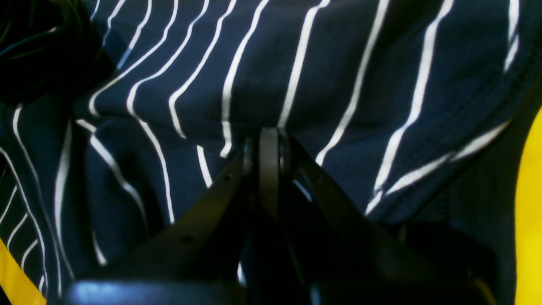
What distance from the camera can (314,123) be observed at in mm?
117

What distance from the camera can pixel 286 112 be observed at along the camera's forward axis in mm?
120

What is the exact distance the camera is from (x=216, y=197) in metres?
0.073

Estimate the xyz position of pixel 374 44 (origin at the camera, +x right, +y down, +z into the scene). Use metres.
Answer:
(0.048, -0.051, 0.108)

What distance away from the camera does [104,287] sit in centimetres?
3.7

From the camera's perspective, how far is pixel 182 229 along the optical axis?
0.060 meters

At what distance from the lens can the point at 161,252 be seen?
0.174 feet

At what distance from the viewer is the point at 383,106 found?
0.356 ft

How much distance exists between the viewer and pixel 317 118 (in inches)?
4.59

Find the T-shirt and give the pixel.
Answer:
(339, 64)

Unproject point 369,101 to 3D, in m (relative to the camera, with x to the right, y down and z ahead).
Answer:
(0.046, -0.024, 0.110)
